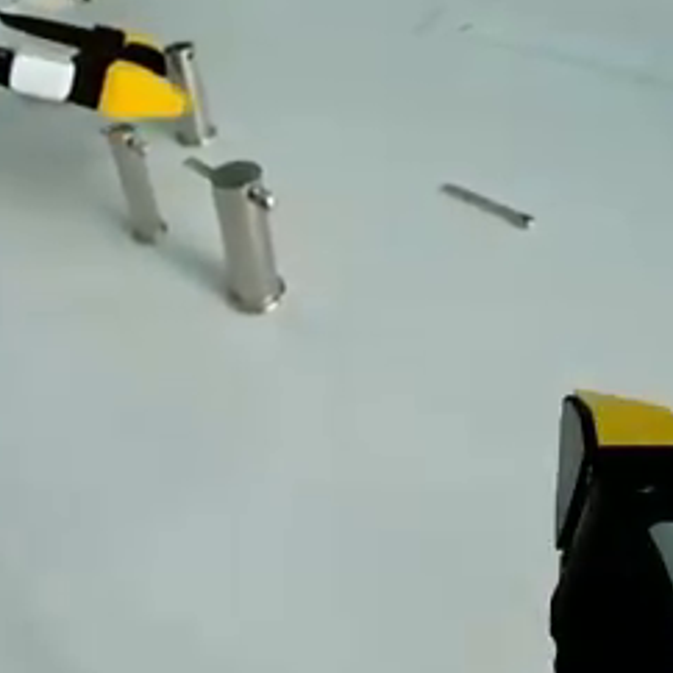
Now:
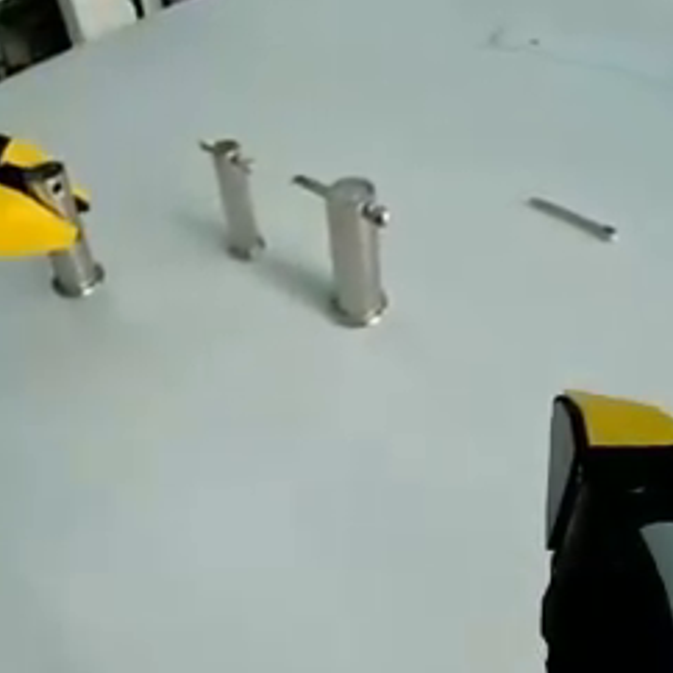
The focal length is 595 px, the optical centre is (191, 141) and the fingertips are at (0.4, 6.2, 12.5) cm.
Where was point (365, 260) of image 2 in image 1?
[256, 244]
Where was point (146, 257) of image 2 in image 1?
[55, 241]
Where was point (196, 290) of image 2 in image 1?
[101, 275]
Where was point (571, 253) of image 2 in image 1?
[490, 241]
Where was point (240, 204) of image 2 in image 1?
[139, 188]
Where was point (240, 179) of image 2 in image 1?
[137, 162]
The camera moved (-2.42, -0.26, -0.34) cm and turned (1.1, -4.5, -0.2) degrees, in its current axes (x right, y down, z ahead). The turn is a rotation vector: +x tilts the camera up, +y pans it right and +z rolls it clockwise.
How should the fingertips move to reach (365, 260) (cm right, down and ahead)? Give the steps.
Match in image 1: (256, 244)
Lens distortion: too large to triangulate
Estimated depth: about 22.2 cm
Right of the camera: about 6.8 cm
Down from the camera: about 4.6 cm
Offset = (right, down, depth) - fingertips = (6.8, 4.6, 22.2) - (0.4, 6.2, 12.5) = (6.4, -1.6, 9.7) cm
Between the fingers? no
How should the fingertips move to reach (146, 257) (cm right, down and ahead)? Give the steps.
Match in image 1: (55, 241)
Lens distortion: too large to triangulate
Estimated depth: about 31.6 cm
Right of the camera = (x - centre x) * depth / focal length = (146 - 191) * 31.6 / 595 = -2.4 cm
Down from the camera = (y - centre y) * depth / focal length = (257 - 141) * 31.6 / 595 = 6.2 cm
Offset = (right, down, depth) - fingertips = (-2.4, 6.2, 31.6) - (0.4, 6.2, 12.5) = (-2.8, 0.0, 19.1) cm
Between the fingers? no
